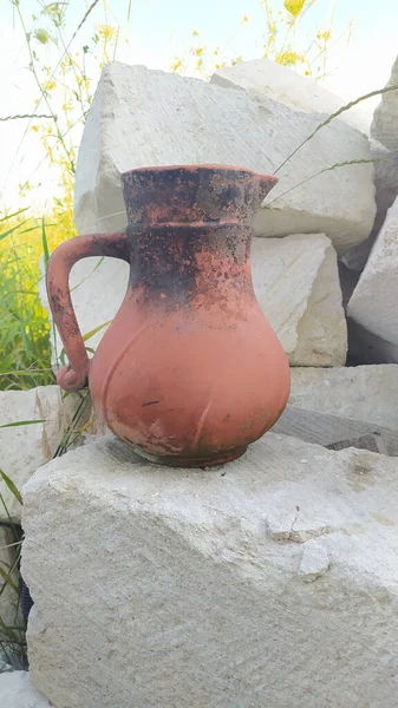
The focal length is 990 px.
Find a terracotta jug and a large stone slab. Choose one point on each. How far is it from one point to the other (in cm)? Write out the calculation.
Terracotta jug: pixel (180, 319), depth ≈ 78.5 cm
Large stone slab: pixel (276, 290), depth ≈ 102.3 cm
Offset across the image ≈ 10.3 cm
Depth offset = 102.3 − 78.5 = 23.8 cm
Distance = √(offset across the image² + depth offset²) = √(10.3² + 23.8²) = 25.9 cm
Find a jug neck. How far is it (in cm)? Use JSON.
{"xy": [193, 195], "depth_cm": 76.5}
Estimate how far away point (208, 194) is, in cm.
76.6
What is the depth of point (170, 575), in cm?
75.2
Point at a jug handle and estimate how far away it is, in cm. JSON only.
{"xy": [65, 302], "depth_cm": 83.2}
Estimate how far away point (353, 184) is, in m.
1.036
